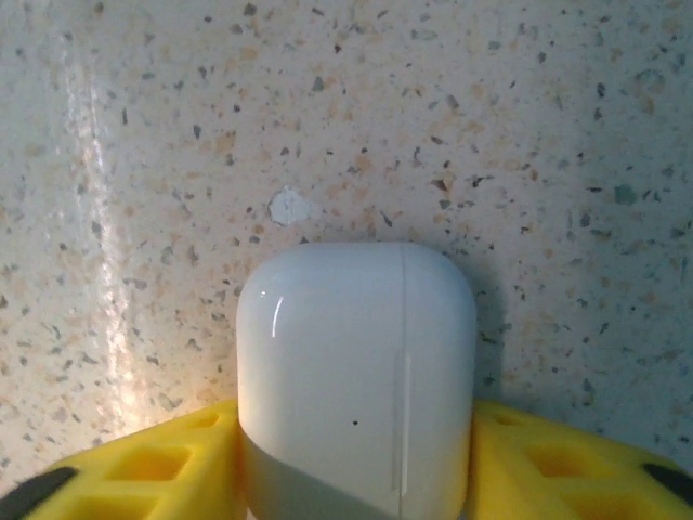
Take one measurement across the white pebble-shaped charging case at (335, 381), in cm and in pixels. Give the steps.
True span ≈ 4.2 cm
Edges: (238, 381), (471, 381)
Span in pixels = 471 - 238 = 233 px
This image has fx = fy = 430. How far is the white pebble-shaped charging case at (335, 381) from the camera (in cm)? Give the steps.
Depth = focal length × true span / span in pixels = 430 × 4.2 / 233 = 7.8 cm
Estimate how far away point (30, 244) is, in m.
0.090
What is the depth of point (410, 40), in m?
0.085
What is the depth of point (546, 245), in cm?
9.1
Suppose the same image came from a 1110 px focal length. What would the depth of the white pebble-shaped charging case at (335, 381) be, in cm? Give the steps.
Depth = focal length × true span / span in pixels = 1110 × 4.2 / 233 = 20.0 cm
